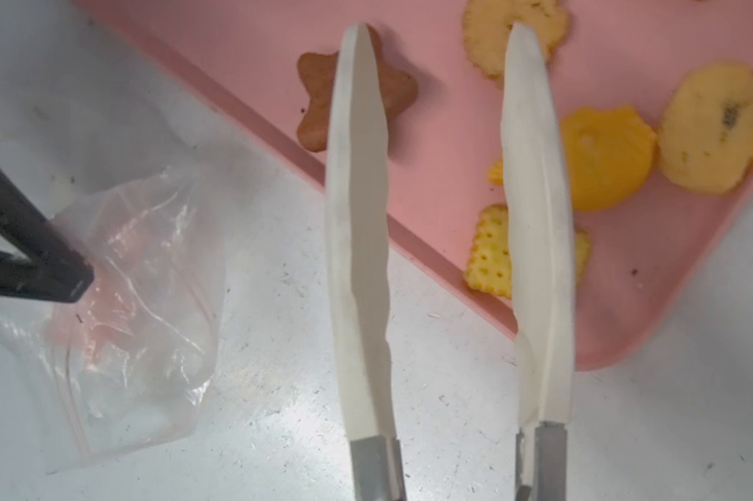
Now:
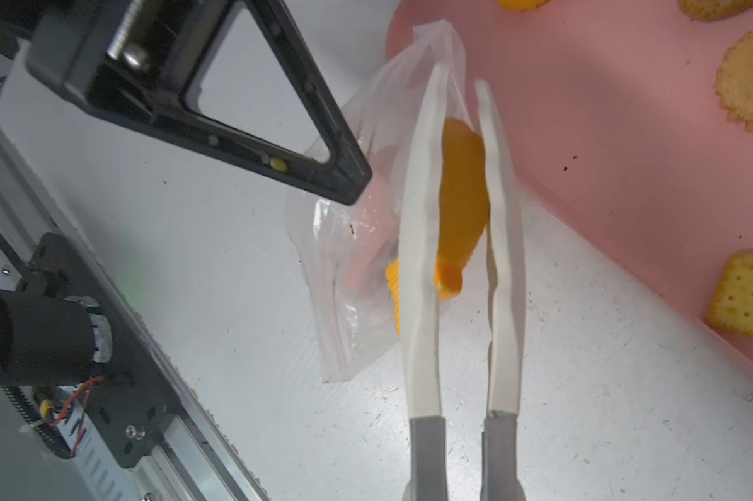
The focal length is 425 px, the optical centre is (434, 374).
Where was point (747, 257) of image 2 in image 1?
[497, 211]
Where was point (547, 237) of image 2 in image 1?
[298, 195]
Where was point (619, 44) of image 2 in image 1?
out of view
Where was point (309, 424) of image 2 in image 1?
[46, 446]
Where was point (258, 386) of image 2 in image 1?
out of view
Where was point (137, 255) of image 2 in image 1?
out of view
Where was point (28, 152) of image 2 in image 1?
out of view
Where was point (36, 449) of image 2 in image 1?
out of view
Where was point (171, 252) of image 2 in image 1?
out of view
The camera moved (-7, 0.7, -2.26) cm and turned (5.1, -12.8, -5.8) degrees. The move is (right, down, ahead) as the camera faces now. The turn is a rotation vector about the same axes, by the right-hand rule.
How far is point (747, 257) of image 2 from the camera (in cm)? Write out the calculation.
In image 1: (497, 211)
Lens distortion: small, but non-square pixels can throw off triangulation
Depth ≈ 18.9 cm
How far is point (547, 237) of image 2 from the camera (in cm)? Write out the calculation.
In image 1: (298, 195)
Lens distortion: small, but non-square pixels can throw off triangulation
Depth ≈ 22.7 cm
